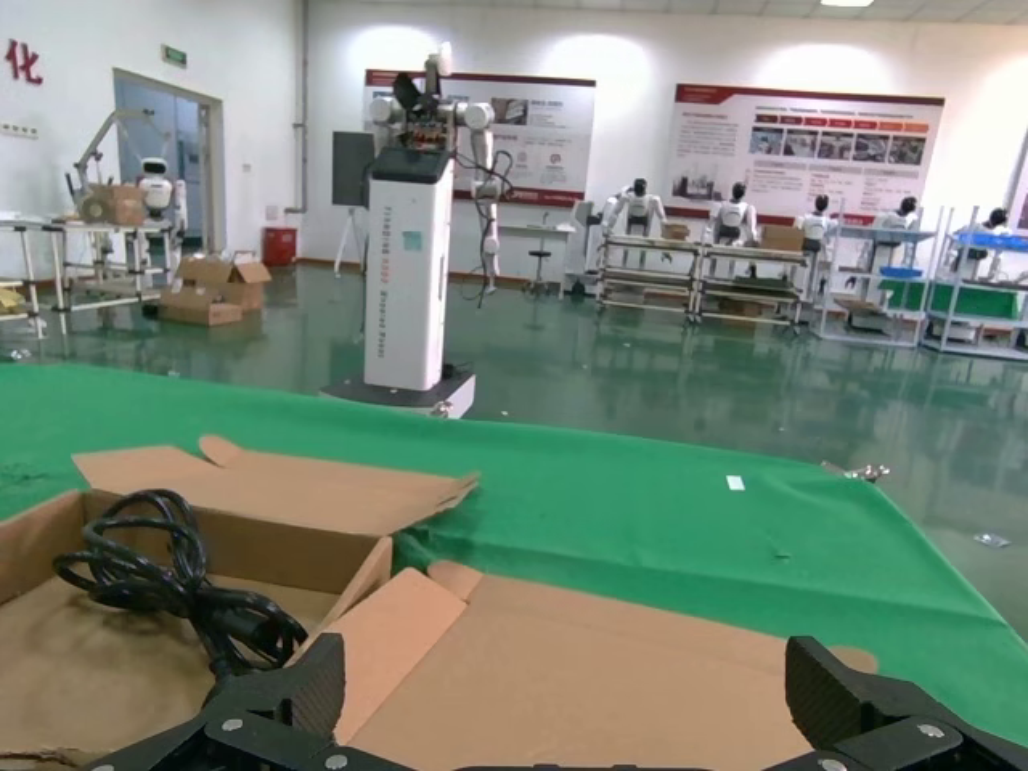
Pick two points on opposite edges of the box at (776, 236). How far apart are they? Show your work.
Real size ≈ 36.9 cm
Edges: (762, 235), (802, 240)
Apparent size = √((802 − 762)² + (240 − 235)²) = 40 px
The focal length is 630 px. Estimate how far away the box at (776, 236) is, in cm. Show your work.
Depth = focal length × real size ÷ apparent size = 630 × 36.9 ÷ 40 = 581.2 cm
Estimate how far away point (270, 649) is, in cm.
35.6
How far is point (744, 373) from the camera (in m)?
4.351
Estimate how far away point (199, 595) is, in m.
0.366
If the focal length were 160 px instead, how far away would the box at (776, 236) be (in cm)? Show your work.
Depth = focal length × real size ÷ apparent size = 160 × 36.9 ÷ 40 = 147.6 cm
